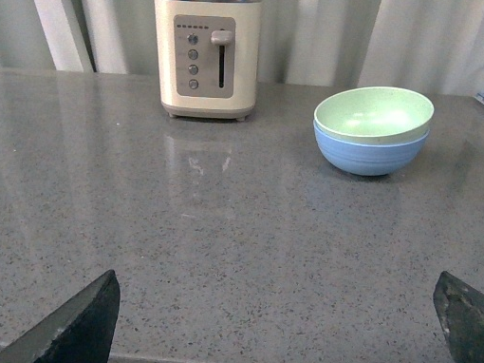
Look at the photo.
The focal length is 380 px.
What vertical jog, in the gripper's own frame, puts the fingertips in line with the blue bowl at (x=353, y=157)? 97 mm down
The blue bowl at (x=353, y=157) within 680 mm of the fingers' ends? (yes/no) Yes
